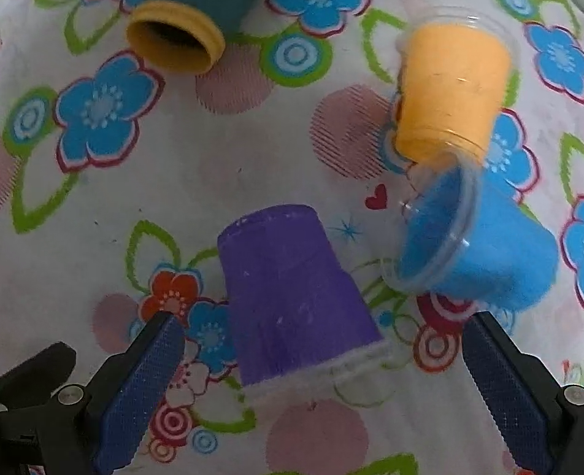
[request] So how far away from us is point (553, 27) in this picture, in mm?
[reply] Around 253 mm.
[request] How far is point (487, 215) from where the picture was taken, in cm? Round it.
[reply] Around 15 cm.
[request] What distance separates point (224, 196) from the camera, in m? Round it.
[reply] Around 0.22 m.
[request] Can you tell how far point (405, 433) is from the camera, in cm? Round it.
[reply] Around 20 cm.
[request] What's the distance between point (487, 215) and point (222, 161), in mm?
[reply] Around 152 mm.
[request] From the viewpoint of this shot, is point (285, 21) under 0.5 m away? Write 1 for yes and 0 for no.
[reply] 1
